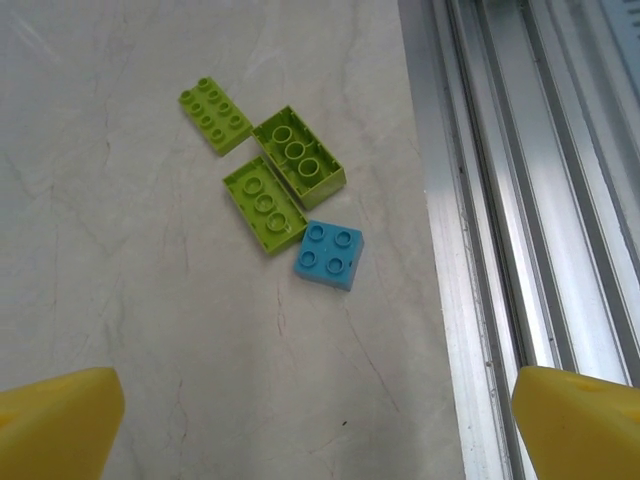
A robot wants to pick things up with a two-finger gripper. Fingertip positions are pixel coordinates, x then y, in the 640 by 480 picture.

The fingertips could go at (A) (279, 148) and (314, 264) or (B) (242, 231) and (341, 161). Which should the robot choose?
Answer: B

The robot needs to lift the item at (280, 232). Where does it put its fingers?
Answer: [[243, 248], [359, 169]]

